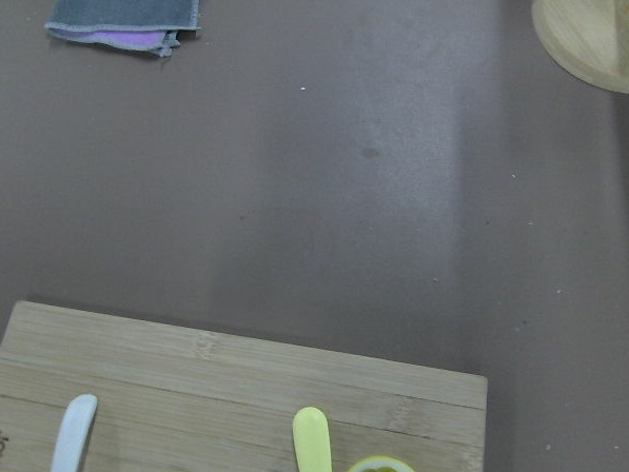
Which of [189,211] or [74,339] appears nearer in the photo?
[74,339]

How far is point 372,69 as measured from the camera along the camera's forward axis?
1.332ft

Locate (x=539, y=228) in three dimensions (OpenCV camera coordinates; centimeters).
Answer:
(16.6, -0.6, 35.5)

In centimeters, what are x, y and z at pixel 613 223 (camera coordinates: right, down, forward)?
(21.9, -0.9, 35.1)

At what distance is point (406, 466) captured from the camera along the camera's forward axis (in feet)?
0.955

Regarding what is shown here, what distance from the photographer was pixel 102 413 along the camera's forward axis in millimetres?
321

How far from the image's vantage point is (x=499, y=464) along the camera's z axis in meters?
0.309

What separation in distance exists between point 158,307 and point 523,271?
0.867 ft

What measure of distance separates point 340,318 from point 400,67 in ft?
0.704

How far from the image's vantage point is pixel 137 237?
0.375m

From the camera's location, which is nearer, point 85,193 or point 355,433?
point 355,433

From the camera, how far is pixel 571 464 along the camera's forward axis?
306 millimetres

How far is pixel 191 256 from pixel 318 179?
11.3 centimetres

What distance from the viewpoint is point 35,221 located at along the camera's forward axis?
1.265ft

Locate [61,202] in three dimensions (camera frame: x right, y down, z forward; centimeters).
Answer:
(-20.0, -2.6, 38.9)

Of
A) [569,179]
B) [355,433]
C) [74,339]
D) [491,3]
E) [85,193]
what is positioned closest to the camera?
[355,433]

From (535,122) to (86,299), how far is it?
369 millimetres

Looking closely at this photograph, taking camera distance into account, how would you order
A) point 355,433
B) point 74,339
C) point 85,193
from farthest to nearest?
point 85,193, point 74,339, point 355,433

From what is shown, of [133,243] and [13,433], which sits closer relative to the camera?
[13,433]

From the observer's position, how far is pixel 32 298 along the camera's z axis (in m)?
0.367

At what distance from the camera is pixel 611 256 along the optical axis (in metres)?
0.344

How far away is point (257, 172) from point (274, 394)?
16.9cm

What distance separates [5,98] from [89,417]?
11.31 inches
